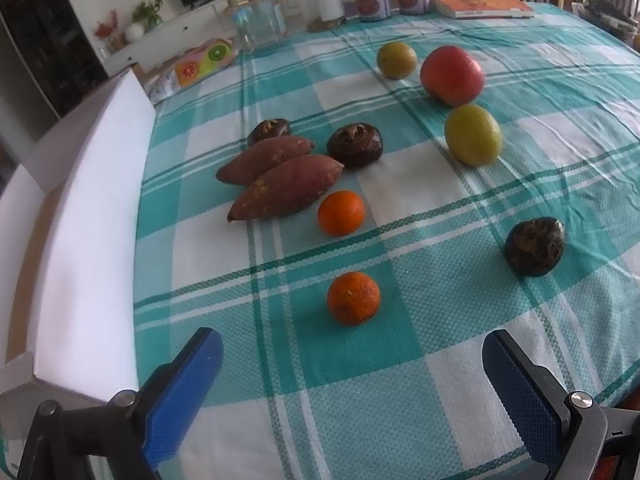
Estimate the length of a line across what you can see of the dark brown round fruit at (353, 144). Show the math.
Actual size ≈ 4.0 cm
Edge pixels: (345, 125), (364, 167)
Size in pixels = √((364 − 345)² + (167 − 125)²) = 46 px
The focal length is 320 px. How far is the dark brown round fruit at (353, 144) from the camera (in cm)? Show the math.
Depth = focal length × actual size ÷ size in pixels = 320 × 4.0 ÷ 46 = 27.8 cm
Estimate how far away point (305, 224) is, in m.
0.250
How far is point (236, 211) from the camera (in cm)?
24.2
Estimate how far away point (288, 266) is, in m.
0.231
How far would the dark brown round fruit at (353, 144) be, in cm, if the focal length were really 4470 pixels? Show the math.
Depth = focal length × actual size ÷ size in pixels = 4470 × 4.0 ÷ 46 = 388.7 cm
